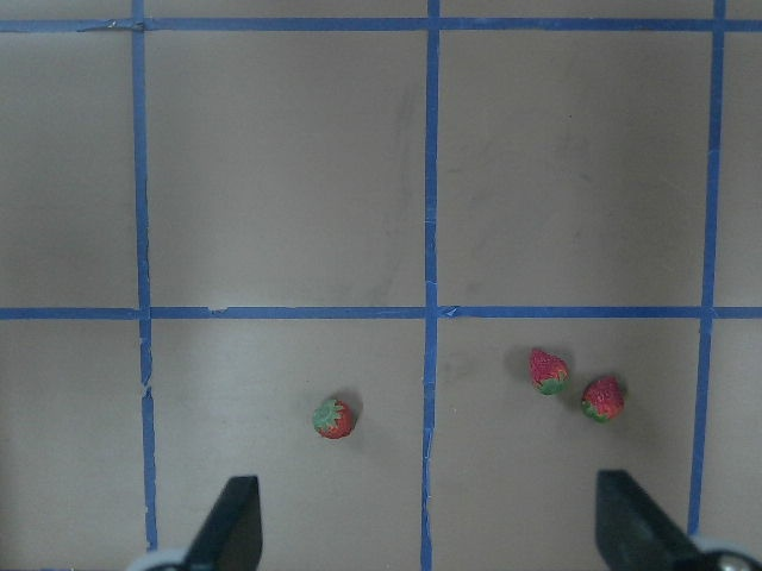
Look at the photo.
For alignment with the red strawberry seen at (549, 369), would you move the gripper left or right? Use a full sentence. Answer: Horizontally, the red strawberry seen at (549, 369) is offset from the gripper to the right.
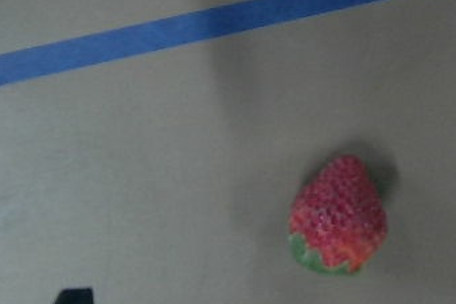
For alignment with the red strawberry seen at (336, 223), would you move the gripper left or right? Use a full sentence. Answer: Horizontally, the red strawberry seen at (336, 223) is offset from the gripper to the right.
